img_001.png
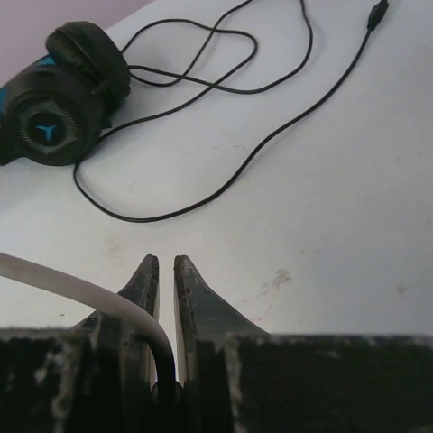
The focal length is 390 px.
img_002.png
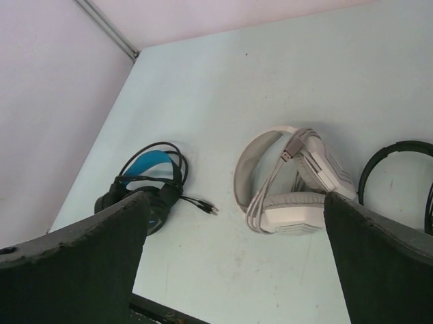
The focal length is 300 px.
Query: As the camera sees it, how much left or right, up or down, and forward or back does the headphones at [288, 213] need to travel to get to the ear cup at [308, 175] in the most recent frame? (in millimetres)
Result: 34 mm right, 50 mm up, 28 mm forward
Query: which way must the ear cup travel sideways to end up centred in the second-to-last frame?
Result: right
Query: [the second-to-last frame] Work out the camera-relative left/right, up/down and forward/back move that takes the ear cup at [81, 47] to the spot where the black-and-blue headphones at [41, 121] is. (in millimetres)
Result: 33 mm left, 78 mm down, 18 mm back
